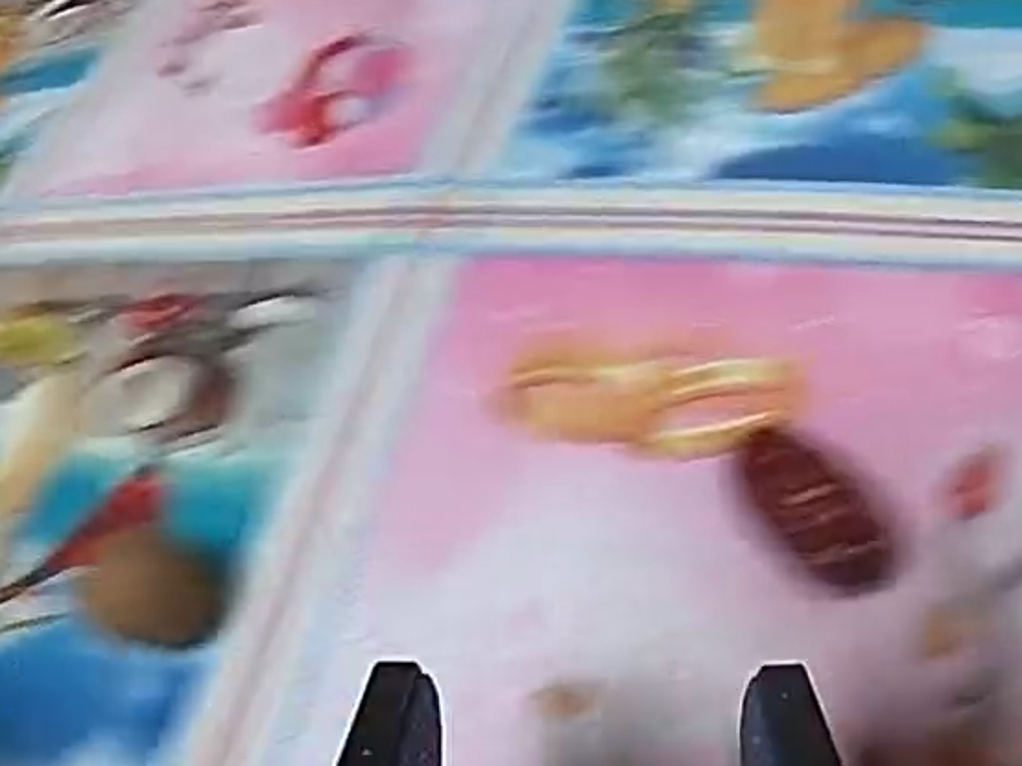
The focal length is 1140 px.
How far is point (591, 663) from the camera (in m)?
0.17
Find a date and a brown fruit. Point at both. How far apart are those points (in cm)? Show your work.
Date: at (816, 508), depth ≈ 17.3 cm
Brown fruit: at (155, 591), depth ≈ 19.4 cm
Offset across the image ≈ 11.5 cm
Depth offset = 19.4 − 17.3 = 2.1 cm
Total distance = √(offset across the image² + depth offset²) = √(11.5² + 2.1²) = 11.7 cm
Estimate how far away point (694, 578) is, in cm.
17.1
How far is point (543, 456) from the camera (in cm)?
19.1
